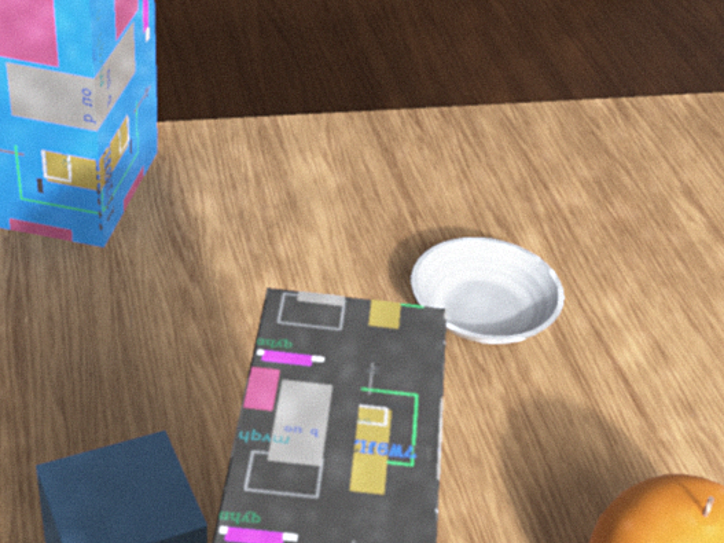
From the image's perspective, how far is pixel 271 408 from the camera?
1.189 ft

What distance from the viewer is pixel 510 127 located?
2.823ft

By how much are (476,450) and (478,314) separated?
9.9 cm

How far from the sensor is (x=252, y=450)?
0.350 m

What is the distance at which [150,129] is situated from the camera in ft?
2.538

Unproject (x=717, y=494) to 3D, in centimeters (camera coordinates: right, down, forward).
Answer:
(15.2, 9.6, 52.4)

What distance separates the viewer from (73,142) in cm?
68.0

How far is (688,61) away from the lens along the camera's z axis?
9.199 feet

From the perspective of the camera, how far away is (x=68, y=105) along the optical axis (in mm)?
665

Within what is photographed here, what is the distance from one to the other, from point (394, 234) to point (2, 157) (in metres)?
0.229

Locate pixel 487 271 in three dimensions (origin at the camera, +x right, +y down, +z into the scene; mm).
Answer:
(74, 0, 730)

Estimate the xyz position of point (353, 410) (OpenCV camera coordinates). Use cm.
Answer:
(-0.2, 4.1, 36.5)

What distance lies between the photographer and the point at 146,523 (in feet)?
1.687

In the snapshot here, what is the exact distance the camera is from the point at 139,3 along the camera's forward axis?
0.703m

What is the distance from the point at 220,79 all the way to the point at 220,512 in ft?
7.508

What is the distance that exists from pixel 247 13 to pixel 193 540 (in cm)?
236.6
